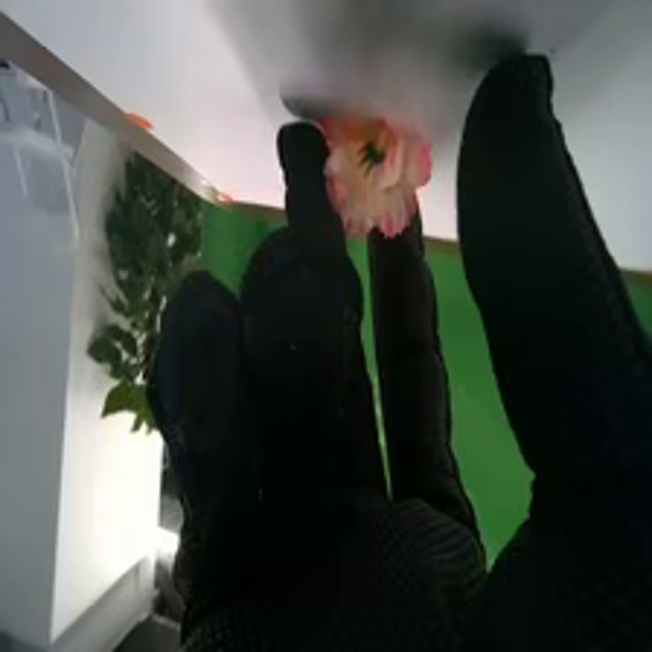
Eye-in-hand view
- the spot at pixel x=82, y=429 distance from viewpoint: 274 centimeters
- depth at the spot at pixel x=1, y=199: 258 centimeters
- the spot at pixel x=71, y=344 depth from viewpoint: 257 centimeters
- the spot at pixel x=231, y=283 depth: 132 centimeters
- distant one of the spot at pixel x=13, y=330, the spot at pixel x=103, y=519: the spot at pixel x=103, y=519
- the spot at pixel x=59, y=603 camera distance: 268 centimeters
- the spot at pixel x=71, y=344 distance from the spot at pixel x=1, y=199: 85 centimeters
